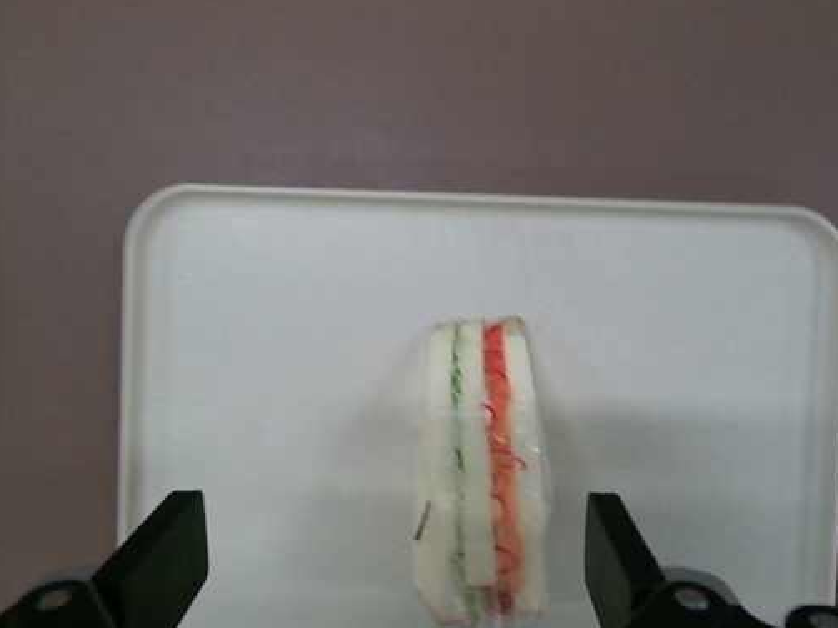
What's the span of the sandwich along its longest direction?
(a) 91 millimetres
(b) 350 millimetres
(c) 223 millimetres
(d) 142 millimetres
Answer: (d) 142 millimetres
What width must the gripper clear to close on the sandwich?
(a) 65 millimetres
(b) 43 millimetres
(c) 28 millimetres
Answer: (a) 65 millimetres
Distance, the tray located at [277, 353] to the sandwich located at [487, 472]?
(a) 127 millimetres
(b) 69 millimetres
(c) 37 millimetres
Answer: (a) 127 millimetres
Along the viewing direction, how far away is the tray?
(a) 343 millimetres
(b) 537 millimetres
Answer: (a) 343 millimetres
